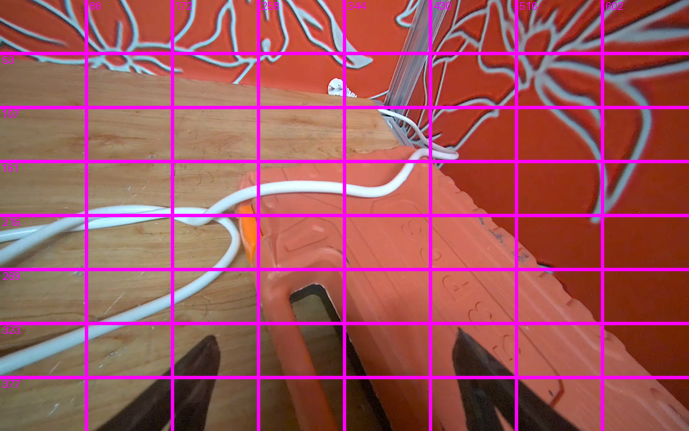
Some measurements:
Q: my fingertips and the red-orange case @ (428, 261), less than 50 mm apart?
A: No
